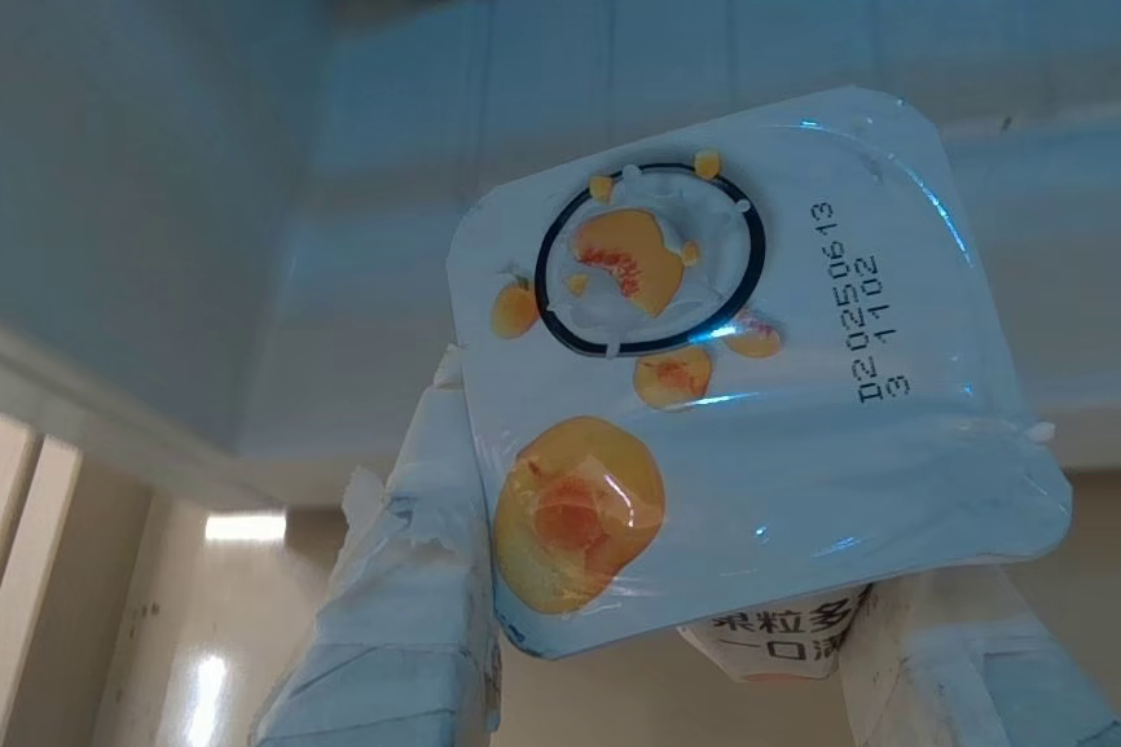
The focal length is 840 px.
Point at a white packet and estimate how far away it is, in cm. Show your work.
Position in the image: (757, 434)
Edge pixels: (472, 420), (994, 310)
Size in pixels = √((994 − 472)² + (420 − 310)²) = 533 px
Actual size ≈ 6.4 cm
Depth = focal length × actual size ÷ size in pixels = 840 × 6.4 ÷ 533 = 10.1 cm
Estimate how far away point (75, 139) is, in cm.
14.4
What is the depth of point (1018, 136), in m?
0.163
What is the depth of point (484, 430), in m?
0.104
